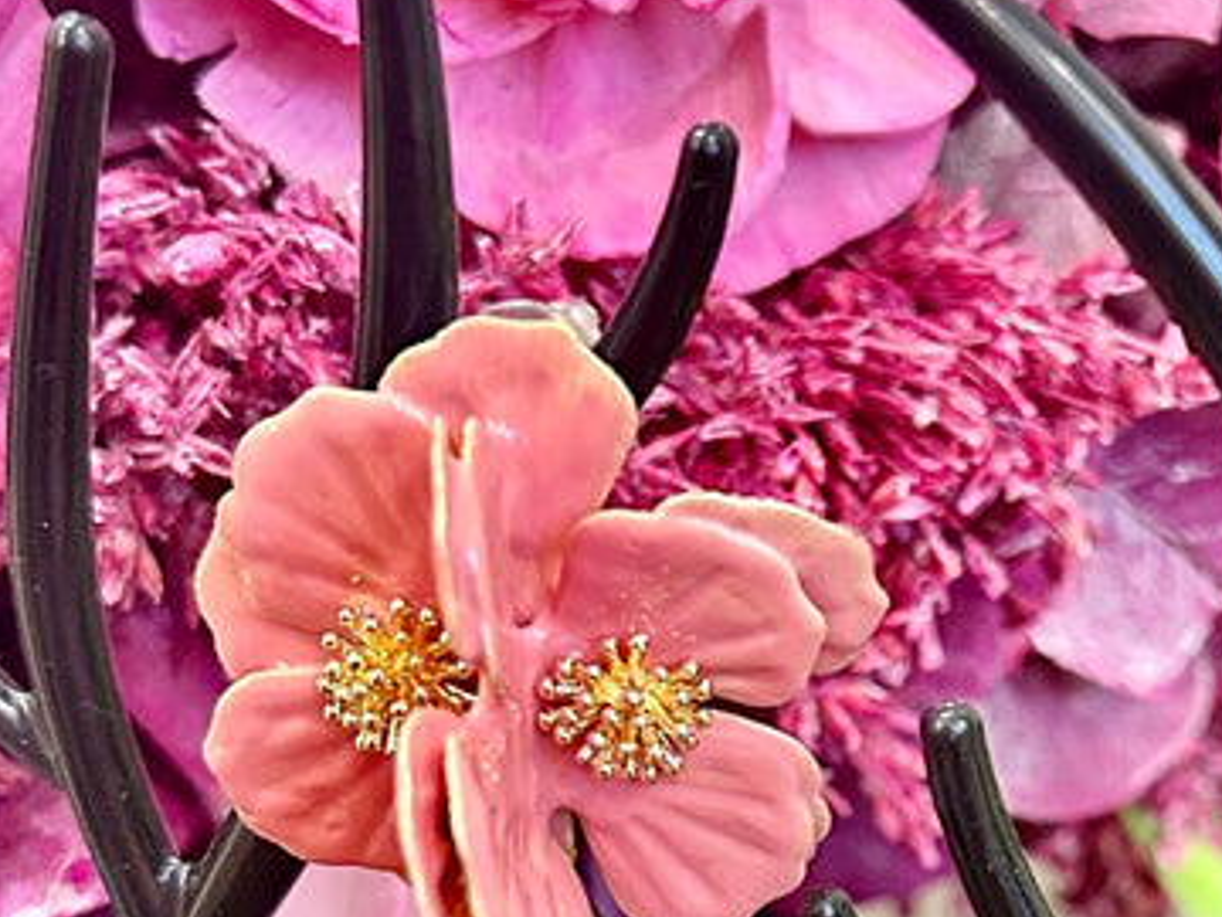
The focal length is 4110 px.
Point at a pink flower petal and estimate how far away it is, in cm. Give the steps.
Position in the image: (510, 460)
Edges: (493, 660), (521, 317)
Apparent size = sqrt((521 - 493)**2 + (660 - 317)**2) = 344 px
Real size ~ 2.4 cm
Distance = focal length * real size / apparent size = 4110 * 2.4 / 344 = 28.7 cm
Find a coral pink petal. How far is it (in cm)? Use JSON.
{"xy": [517, 898], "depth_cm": 28.4}
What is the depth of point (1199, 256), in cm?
28.0
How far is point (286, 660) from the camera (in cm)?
28.8
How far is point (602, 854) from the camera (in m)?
0.296
